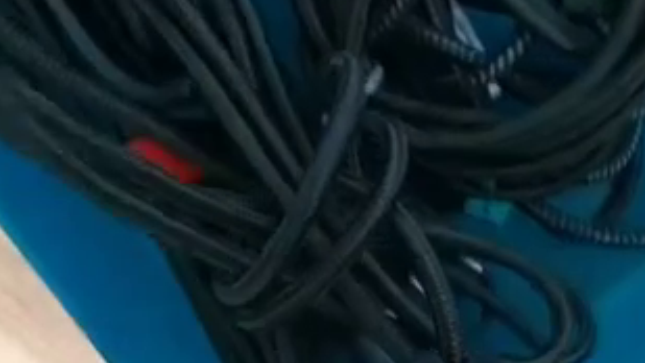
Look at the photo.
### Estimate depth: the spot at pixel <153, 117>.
~140 mm.

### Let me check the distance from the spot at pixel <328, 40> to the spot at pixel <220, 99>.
~27 mm.

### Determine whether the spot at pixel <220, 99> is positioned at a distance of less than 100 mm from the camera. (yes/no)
No.

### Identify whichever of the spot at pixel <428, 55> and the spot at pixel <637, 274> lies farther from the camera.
The spot at pixel <637, 274>.

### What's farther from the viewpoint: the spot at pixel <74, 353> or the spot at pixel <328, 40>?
The spot at pixel <74, 353>.

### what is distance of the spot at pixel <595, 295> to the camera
~185 mm.

